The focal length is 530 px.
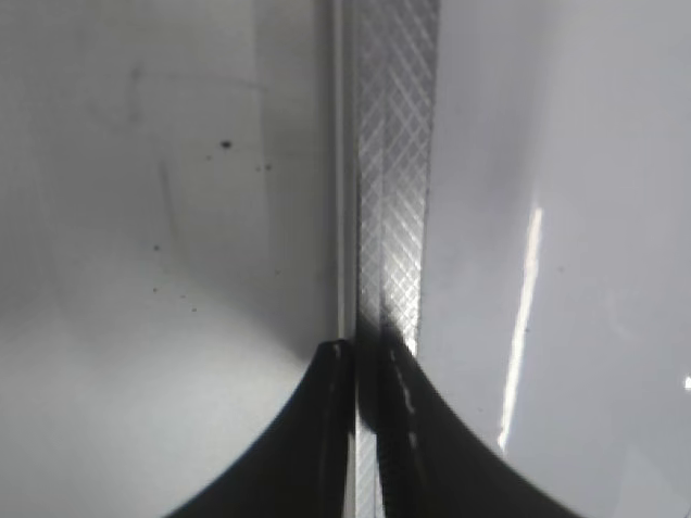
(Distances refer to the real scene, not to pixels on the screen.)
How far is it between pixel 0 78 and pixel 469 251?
97 millimetres

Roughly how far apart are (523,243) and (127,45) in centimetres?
9.2

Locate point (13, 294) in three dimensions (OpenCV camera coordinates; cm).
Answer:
(-6.4, 0.7, 10.5)

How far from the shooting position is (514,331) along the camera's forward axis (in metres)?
0.136

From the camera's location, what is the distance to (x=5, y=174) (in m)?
0.095

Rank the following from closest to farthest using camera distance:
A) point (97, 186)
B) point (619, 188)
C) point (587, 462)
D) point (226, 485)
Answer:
point (226, 485)
point (97, 186)
point (619, 188)
point (587, 462)

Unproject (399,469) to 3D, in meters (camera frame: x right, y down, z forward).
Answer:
(0.008, 0.030, 0.077)

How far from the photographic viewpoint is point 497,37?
104 millimetres

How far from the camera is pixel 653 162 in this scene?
12.4cm

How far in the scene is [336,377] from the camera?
0.326 ft

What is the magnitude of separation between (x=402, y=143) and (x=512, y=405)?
0.083 metres

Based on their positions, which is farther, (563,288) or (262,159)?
(563,288)

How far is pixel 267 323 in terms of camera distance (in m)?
0.121

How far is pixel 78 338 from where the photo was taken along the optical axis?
112mm

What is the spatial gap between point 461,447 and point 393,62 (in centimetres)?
6.6

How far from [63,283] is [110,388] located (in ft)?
0.087

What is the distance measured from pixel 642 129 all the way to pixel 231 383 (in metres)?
0.110

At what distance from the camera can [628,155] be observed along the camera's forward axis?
0.398 ft

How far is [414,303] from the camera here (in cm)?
11.8

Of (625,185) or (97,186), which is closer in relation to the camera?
(97,186)

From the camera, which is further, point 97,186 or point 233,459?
point 233,459

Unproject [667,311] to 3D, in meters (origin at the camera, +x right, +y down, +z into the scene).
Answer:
(0.086, 0.014, 0.144)

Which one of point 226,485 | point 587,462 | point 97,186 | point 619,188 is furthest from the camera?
point 587,462
